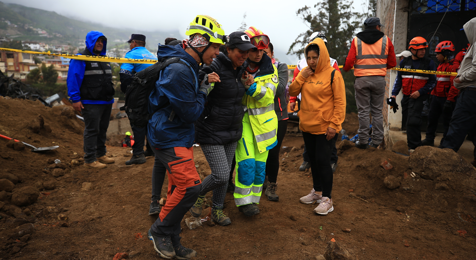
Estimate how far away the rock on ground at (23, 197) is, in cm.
376.4
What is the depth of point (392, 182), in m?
4.34
